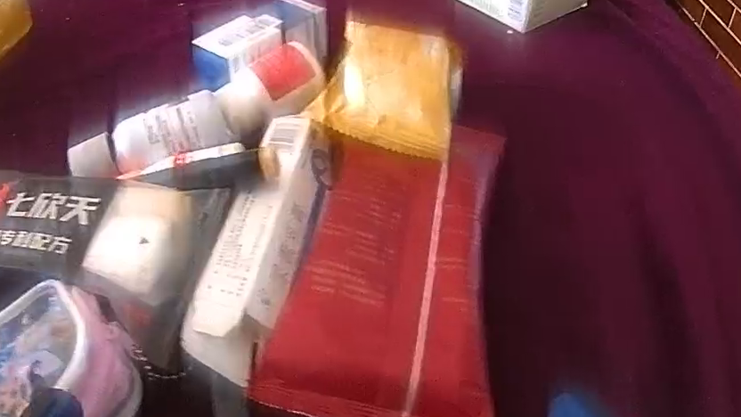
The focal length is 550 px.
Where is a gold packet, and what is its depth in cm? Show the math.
Position in the image: (394, 83)
Opposite edges: (336, 73), (455, 102)
Size in pixels = √((455 - 336)² + (102 - 73)²) = 122 px
Actual size ≈ 5.5 cm
Distance from the camera = focal length · actual size / size in pixels = 550 · 5.5 / 122 = 24.8 cm
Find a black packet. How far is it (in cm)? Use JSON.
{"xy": [38, 224], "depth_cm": 18.9}
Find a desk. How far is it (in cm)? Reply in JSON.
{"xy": [652, 207], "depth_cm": 23.8}
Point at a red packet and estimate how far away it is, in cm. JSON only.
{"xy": [386, 280], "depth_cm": 19.4}
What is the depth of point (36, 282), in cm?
17.9
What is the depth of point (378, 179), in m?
0.223
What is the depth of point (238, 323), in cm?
18.3
